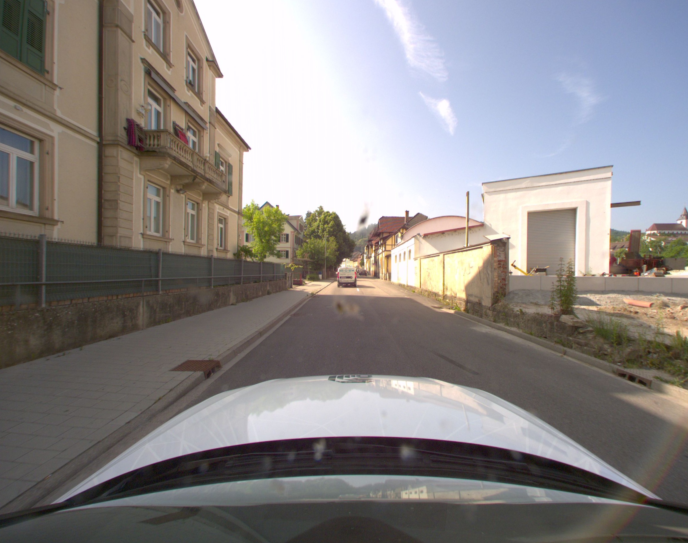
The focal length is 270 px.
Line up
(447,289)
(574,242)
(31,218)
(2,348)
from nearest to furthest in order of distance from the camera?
1. (2,348)
2. (31,218)
3. (447,289)
4. (574,242)

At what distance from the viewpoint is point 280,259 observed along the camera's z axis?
53.4 meters

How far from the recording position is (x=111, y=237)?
877 centimetres

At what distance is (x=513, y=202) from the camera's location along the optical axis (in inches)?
651

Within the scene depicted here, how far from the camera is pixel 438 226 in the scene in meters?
30.6

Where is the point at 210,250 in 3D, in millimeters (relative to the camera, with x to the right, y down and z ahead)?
(-7124, -1068, 14400)

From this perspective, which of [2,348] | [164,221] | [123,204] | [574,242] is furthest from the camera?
[574,242]

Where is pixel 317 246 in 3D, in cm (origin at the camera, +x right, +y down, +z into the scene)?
(-390, -363, 4027)

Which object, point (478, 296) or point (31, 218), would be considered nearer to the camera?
point (31, 218)

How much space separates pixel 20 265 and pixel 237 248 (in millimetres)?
15361

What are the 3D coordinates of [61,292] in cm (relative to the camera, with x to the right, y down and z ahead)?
(-479, 36, 462)

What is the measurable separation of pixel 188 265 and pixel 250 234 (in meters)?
39.1

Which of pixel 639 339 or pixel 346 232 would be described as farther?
pixel 346 232

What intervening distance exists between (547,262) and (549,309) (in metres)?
11.3

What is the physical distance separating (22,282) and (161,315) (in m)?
2.86

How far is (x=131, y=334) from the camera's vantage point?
221 inches

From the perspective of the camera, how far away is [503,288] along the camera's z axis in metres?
8.62

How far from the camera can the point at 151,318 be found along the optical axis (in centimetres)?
639

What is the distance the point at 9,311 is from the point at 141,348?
1687mm

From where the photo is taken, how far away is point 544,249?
16.1 meters

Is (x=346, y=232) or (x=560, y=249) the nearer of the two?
(x=560, y=249)

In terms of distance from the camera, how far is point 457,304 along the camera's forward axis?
37.5ft

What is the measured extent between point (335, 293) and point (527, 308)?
490 inches
